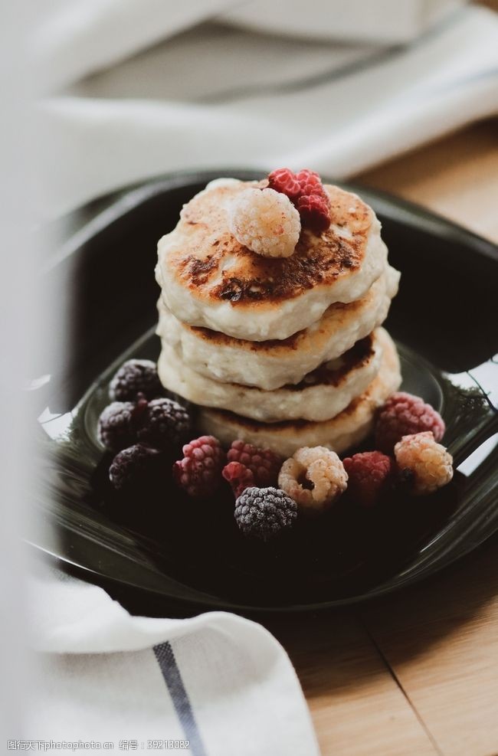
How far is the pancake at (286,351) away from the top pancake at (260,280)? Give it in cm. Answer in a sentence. Measured point to point, the pancake at (286,351) and the top pancake at (260,280) are 2.5 cm apart.
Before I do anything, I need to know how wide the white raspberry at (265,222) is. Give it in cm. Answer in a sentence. Measured across, the white raspberry at (265,222) comes to 2.1 cm.
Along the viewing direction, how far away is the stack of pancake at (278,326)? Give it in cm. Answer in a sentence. The depth of the stack of pancake at (278,326) is 44.6 cm.
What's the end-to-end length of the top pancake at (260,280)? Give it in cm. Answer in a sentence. The estimated length of the top pancake at (260,280) is 7.6 cm.
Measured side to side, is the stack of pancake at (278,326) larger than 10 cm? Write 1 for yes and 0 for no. 0
